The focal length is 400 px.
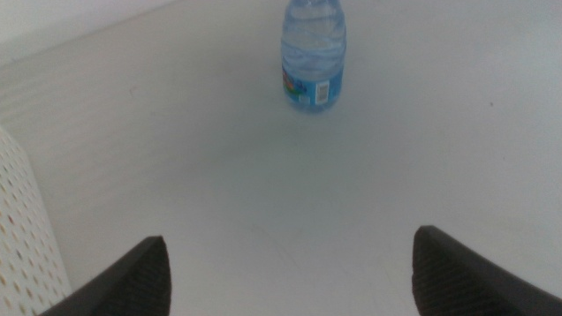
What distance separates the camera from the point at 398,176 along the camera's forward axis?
0.408 metres

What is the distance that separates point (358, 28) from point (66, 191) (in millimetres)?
398

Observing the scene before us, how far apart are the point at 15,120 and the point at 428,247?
519mm

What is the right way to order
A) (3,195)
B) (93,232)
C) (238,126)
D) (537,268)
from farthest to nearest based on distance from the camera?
(238,126) > (93,232) > (537,268) > (3,195)

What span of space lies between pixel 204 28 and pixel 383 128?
0.278m

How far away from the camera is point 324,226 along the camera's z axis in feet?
1.267

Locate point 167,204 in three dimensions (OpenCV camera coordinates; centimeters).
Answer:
(-11.6, 4.7, 40.9)

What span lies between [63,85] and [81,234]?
212 mm

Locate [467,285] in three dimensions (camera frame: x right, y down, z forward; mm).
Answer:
(41, 29, 90)

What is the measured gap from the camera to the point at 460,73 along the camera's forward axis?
18.60 inches

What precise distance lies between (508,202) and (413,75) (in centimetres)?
17.8

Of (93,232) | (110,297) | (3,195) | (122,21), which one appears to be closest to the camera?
(110,297)

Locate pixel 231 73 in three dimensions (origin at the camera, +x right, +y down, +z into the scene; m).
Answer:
(-0.062, -0.105, 0.498)

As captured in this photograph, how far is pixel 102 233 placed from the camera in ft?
1.303

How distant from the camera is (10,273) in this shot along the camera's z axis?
26.2 centimetres

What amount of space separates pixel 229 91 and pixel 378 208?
0.224 m

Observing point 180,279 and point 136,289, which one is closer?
point 136,289

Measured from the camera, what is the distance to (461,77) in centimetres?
47.0

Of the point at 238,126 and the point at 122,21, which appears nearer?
the point at 238,126

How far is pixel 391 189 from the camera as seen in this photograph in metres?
0.402

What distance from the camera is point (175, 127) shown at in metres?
0.460

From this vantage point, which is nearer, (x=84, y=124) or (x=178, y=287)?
(x=178, y=287)

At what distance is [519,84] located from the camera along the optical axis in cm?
45.9
